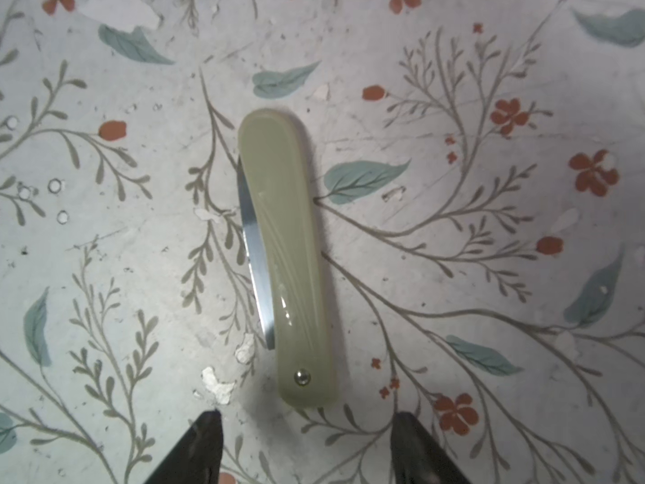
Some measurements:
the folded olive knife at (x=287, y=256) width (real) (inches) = 1.1
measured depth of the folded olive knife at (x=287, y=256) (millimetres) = 110
